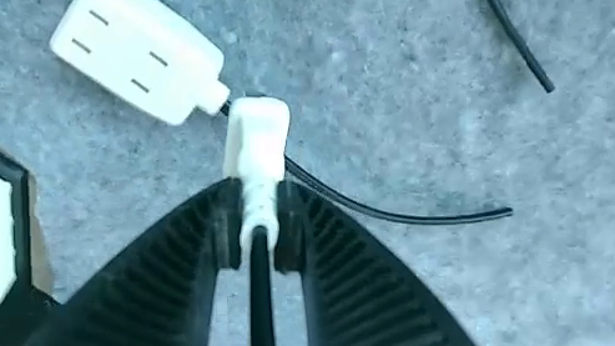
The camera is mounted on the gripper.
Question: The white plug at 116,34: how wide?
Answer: 3.3 cm

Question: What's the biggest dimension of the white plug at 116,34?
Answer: 5.6 cm

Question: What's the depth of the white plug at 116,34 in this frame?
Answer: 17.7 cm

